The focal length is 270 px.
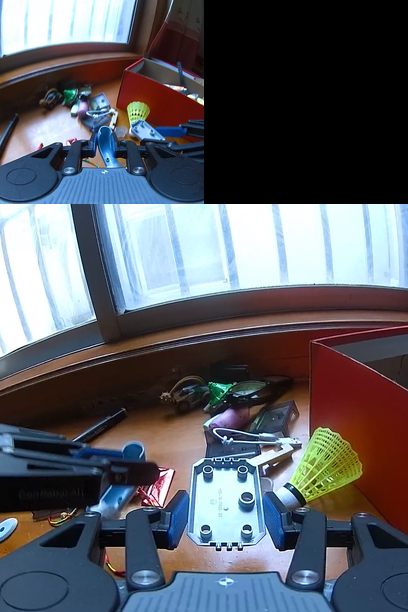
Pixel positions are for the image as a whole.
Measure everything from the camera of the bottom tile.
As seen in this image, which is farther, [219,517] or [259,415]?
[259,415]

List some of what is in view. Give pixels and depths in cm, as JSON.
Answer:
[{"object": "grey plate", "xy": [225, 501], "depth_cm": 14.1}]

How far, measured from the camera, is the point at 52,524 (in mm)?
260

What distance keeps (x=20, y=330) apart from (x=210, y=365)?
0.613 m

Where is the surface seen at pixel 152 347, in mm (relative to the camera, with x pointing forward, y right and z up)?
(430, -85, 98)

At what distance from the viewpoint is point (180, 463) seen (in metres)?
0.316

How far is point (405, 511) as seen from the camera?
0.532 feet

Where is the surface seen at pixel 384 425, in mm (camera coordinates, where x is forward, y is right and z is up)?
(177, 139, -11)

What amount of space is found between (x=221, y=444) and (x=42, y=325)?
643 mm

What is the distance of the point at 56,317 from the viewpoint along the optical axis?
2.070ft

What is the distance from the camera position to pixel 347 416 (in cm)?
22.3

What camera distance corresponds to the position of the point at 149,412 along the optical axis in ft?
1.442

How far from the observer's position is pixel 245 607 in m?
0.044

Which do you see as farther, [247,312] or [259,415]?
[247,312]

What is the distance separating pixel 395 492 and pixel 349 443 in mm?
60

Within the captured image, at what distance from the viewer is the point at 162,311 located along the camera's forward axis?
49.1cm

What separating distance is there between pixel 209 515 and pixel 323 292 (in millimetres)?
477
